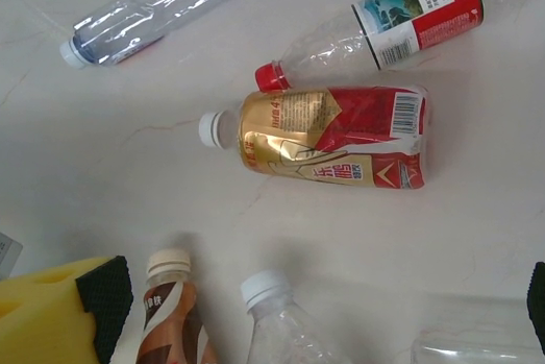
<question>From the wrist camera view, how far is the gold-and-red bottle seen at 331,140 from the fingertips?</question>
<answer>Roughly 19.2 cm.</answer>
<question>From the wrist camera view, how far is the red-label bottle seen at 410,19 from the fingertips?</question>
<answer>Roughly 25.6 cm.</answer>
